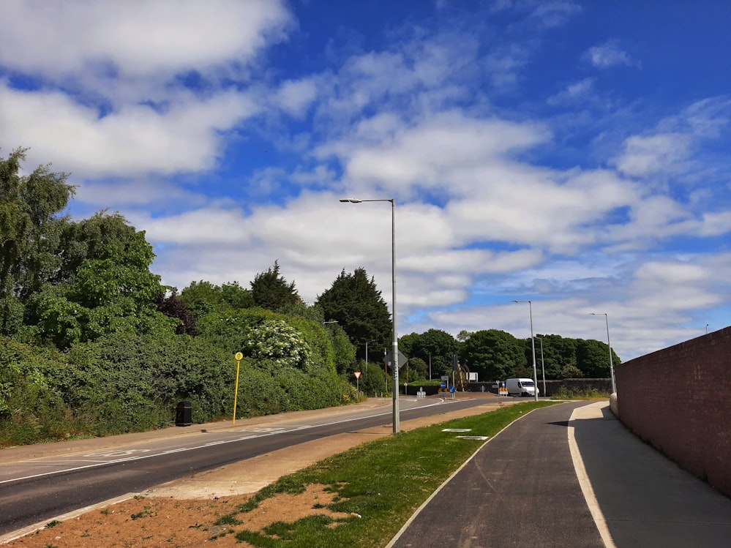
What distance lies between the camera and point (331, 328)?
68.9 meters

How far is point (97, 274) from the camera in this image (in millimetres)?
27992

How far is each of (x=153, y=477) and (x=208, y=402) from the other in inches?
594

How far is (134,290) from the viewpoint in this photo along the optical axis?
29.1m

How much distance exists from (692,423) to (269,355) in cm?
3021

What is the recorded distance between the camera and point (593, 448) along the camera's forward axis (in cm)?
1519

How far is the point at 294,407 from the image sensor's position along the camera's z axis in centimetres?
3453

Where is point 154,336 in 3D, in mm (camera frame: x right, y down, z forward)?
(-10481, 3100, 27458)

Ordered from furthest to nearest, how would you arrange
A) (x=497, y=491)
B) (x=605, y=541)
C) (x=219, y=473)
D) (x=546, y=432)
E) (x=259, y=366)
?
1. (x=259, y=366)
2. (x=546, y=432)
3. (x=219, y=473)
4. (x=497, y=491)
5. (x=605, y=541)

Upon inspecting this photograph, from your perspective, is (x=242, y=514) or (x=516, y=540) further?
(x=242, y=514)

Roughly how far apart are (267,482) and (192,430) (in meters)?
13.2

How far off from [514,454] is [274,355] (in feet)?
86.7

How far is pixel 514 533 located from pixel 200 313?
4755cm

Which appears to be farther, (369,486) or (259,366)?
(259,366)

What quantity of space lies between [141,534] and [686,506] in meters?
7.61

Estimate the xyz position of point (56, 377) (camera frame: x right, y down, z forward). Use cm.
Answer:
(-1127, 380, 2016)

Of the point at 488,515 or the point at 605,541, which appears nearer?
the point at 605,541

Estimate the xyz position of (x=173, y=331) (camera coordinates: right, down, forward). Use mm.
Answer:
(-10590, 3189, 30380)

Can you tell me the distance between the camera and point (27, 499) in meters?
9.58

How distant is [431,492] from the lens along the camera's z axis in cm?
908

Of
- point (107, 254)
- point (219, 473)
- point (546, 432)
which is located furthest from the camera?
point (107, 254)

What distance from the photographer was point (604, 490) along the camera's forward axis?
30.6 ft

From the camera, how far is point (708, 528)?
22.4 feet
